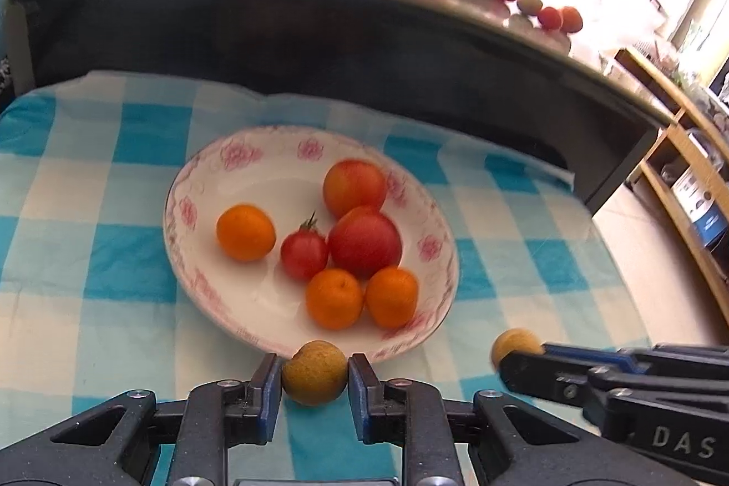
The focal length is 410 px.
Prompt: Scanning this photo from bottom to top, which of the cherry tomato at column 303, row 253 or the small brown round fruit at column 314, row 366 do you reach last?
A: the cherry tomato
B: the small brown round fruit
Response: A: the cherry tomato

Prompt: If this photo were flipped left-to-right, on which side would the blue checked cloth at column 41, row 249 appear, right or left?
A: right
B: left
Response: A: right

